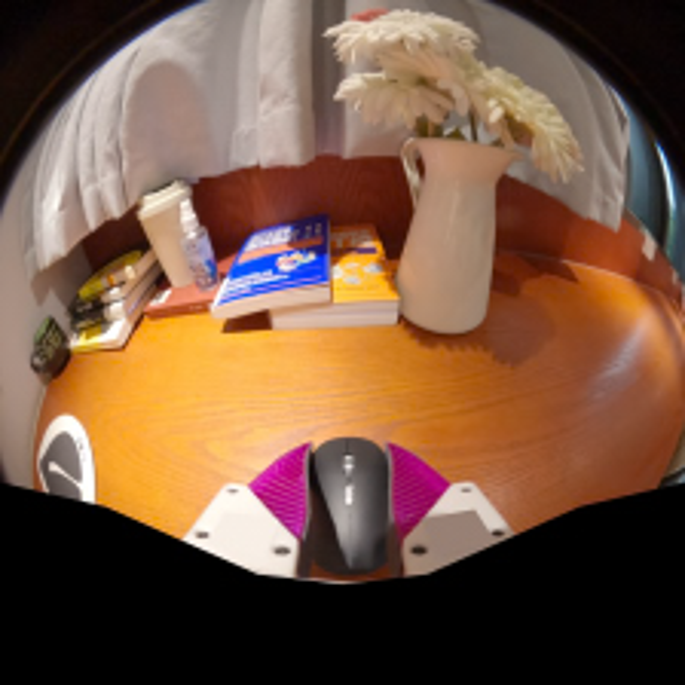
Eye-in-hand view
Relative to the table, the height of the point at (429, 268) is 77 mm.
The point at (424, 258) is 85 mm above the table.
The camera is 222 mm above the table.
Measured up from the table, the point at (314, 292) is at 52 mm.
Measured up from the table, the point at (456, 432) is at 0 mm.
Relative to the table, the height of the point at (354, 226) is 43 mm.
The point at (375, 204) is 78 mm above the table.
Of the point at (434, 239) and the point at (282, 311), the point at (282, 311) is lower.
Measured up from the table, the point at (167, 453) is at 0 mm.
